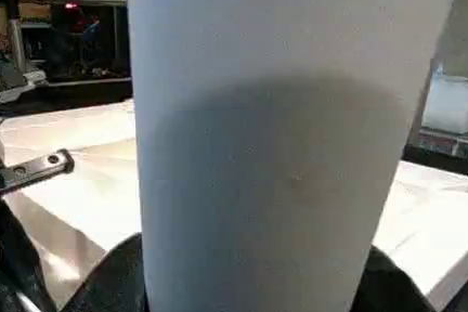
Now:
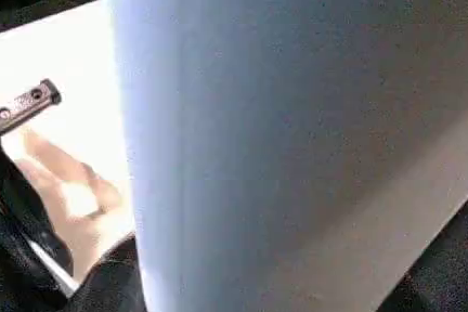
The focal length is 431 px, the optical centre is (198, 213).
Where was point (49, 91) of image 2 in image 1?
[64, 159]
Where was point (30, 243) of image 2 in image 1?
[20, 295]
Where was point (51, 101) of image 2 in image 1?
[64, 168]
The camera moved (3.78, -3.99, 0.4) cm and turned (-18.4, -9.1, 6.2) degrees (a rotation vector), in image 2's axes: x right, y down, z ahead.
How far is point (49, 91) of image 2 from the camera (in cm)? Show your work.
In image 1: (64, 159)
Lens distortion: small
Corrected for the turn = (64, 159) rotated by (18.4, 9.1, -6.2) degrees = (115, 25)
Shift in x = 115 - 49 = 66 px
Pixels from centre = 115 - 198 = -83 px
Depth = (focal length · move right - pixels from centre · move ahead) / shift = (431 · 3.78 - (-83) · 0.4) / 66 = (1629.18 - (-33.2)) / 66 = 1662.38 / 66 = 25.2 cm
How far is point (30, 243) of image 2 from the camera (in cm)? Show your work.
In image 1: (20, 295)
Lens distortion: small
Corrected for the turn = (20, 295) rotated by (18.4, 9.1, -6.2) degrees = (100, 169)
Shift in y = 169 - 243 = -74 px
Pixels from centre = 169 - 213 = -44 px
Depth = (focal length · move down - pixels from centre · move ahead) / shift = (431 · (-3.99) - (-44) · 0.4) / (-74) = (-1719.69 - (-17.6)) / (-74) = -1702.09 / (-74) = 23.0 cm
